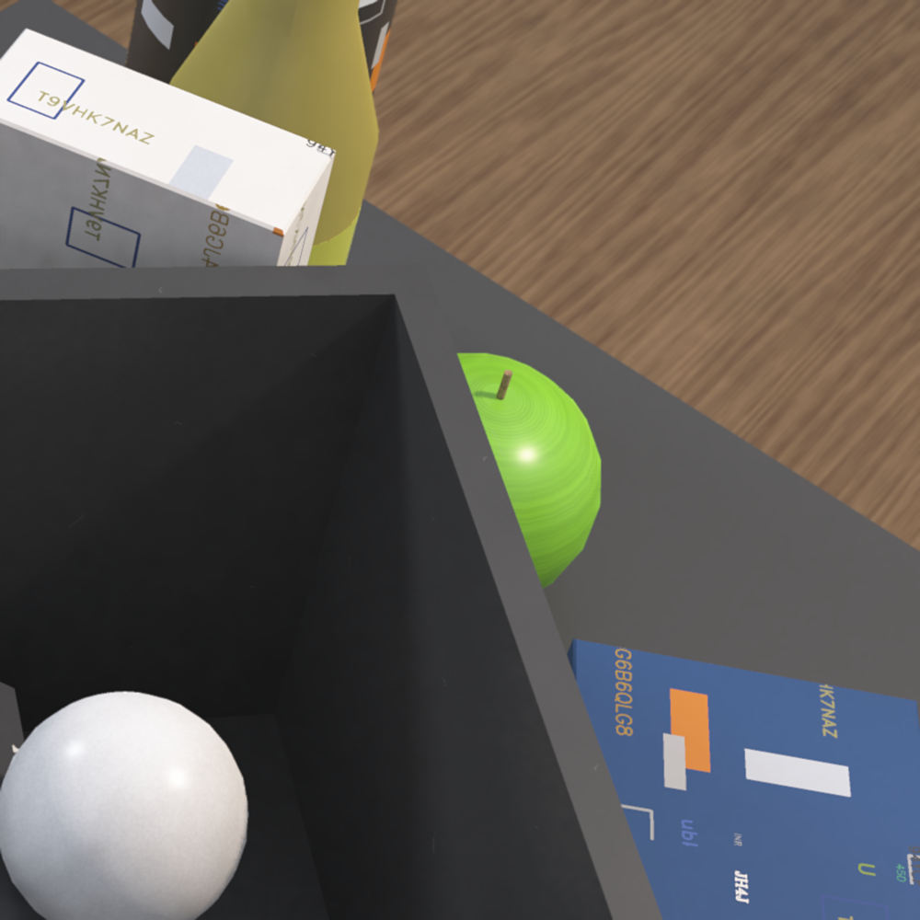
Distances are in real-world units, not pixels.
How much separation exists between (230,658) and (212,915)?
7.2 centimetres

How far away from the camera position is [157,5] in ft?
2.455

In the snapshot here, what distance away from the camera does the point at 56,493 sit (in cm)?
64.8

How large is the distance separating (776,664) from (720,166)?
179.6 cm

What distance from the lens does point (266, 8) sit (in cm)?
67.3

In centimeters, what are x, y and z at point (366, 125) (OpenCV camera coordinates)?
(-2.6, -9.2, 70.6)

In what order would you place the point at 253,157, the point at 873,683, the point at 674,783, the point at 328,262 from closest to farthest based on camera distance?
the point at 253,157 < the point at 674,783 < the point at 328,262 < the point at 873,683

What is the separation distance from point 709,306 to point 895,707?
1.706 metres

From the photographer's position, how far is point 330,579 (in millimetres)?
686

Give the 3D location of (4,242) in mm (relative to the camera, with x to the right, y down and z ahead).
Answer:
(-115, -55, 651)

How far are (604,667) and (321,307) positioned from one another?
143mm

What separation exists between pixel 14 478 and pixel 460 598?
0.409 ft

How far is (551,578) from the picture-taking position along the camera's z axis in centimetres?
77.0

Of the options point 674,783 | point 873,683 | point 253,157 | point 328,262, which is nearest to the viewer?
point 253,157

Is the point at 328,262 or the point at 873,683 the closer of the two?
the point at 328,262

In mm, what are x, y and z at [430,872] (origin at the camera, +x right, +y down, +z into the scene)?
(-7, 99, 618)

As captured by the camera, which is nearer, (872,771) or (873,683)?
(872,771)

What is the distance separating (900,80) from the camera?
273.7 cm

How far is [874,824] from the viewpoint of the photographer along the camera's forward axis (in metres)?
0.686

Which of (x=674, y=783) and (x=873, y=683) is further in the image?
(x=873, y=683)

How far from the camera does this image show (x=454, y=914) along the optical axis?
0.603 m

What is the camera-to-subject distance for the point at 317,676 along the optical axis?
2.297 feet

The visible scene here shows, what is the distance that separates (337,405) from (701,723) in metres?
0.136
